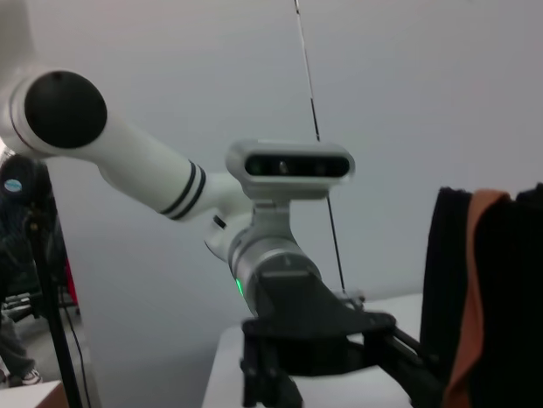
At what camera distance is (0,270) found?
6.741 ft

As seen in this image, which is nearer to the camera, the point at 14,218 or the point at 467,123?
the point at 467,123

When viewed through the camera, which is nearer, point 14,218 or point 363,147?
point 363,147

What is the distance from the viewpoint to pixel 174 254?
0.819m

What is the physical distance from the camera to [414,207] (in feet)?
2.635

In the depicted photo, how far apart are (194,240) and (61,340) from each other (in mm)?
1109

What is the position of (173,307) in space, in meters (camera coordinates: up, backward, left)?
(-0.162, -0.831, 0.153)

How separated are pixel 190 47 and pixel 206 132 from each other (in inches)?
4.85

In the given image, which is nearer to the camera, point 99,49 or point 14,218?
point 99,49

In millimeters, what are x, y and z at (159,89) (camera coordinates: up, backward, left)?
(168, -785, 164)

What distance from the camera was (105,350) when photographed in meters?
0.841

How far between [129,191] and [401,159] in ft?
1.468

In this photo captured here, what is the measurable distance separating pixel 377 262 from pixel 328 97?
26.2 cm

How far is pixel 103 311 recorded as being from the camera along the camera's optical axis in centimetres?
83.2

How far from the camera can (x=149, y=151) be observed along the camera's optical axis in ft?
1.575

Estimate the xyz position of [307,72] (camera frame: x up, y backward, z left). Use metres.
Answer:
(0.193, -0.778, -0.053)

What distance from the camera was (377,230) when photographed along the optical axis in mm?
809

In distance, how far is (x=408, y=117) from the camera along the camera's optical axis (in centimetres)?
78.5

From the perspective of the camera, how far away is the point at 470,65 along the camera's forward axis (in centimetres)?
77.4

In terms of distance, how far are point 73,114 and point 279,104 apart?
0.406 metres

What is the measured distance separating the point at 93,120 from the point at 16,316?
10.596ft
